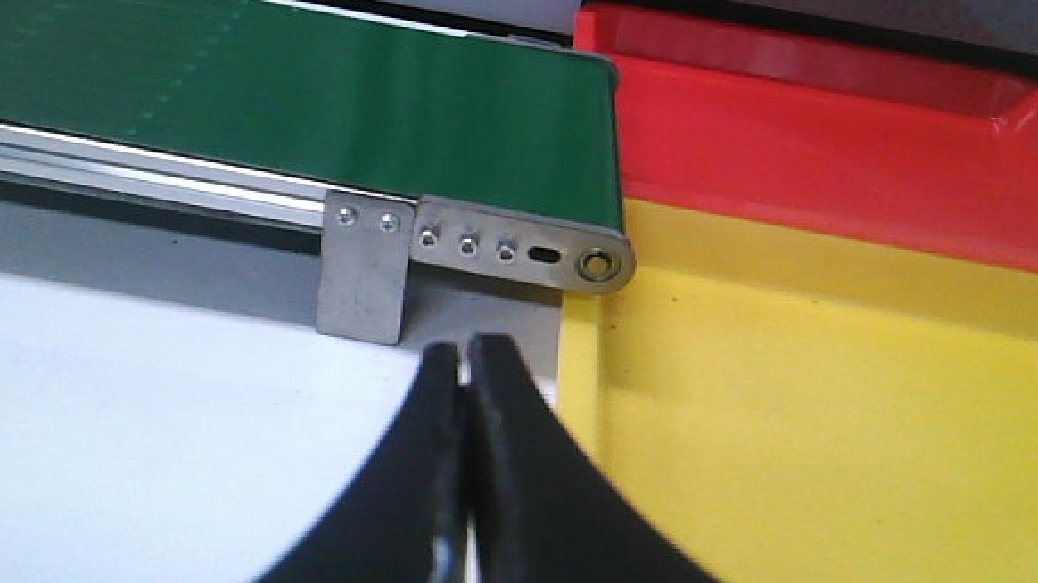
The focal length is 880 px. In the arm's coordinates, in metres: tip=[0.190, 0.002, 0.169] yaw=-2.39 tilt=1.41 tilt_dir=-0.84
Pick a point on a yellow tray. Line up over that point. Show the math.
Yellow tray: at (826, 439)
Spot straight below the gripper: below the image
Gap right in the image ≈ 0.150 m
Gap up in the image ≈ 0.158 m
Image right, in the arm's axes = (cos(yaw), sin(yaw)) = (cos(-2.39), sin(-2.39)) = (-0.731, -0.683)
Image up, in the arm's axes = (-sin(yaw), cos(yaw)) = (0.683, -0.731)
Move = gap right × image right + gap up × image up = 0.150 × (-0.731, -0.683) + 0.158 × (0.683, -0.731) = (-0.002, -0.218) m
Target = tip + move = (0.190, 0.002) + (-0.002, -0.218) = (0.188, -0.216) m
Distance to move = √((-0.002)² + (-0.218)²) = 0.218 m
Lined up already (within 0.02 m)? 0.218 ≥ 0.02, so no
